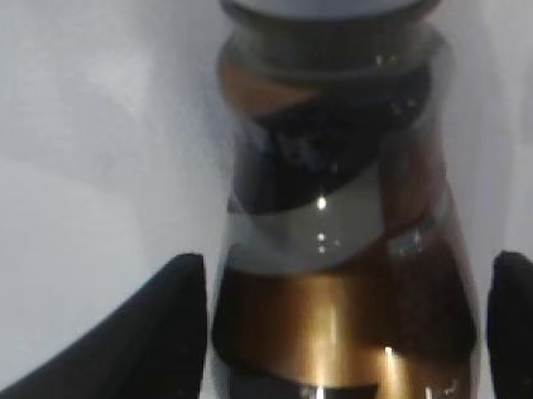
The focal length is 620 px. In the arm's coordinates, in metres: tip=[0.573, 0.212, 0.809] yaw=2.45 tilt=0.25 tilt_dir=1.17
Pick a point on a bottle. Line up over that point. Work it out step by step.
Bottle: at (344, 332)
Spot straight below the gripper: (348, 298)
Gap right in the picture ≈ -0.002 m
Gap up in the picture ≈ 0.009 m (measured parallel to the ground, though from here the point appears below the landing spot)
Picture right, in the arm's axes = (cos(yaw), sin(yaw)) = (cos(2.45), sin(2.45)) = (-0.770, 0.638)
Picture up, in the arm's axes = (-sin(yaw), cos(yaw)) = (-0.638, -0.770)
Move = gap right × picture right + gap up × picture up = -0.002 × (-0.770, 0.638) + 0.009 × (-0.638, -0.770) = (-0.004, -0.008) m
New position = tip + move = (0.573, 0.212) + (-0.004, -0.008) = (0.569, 0.204) m
Length of the move = √((-0.004)² + (-0.008)²) = 0.009 m
Lined up before the move (within 0.02 m)? 0.009 < 0.02, so yes
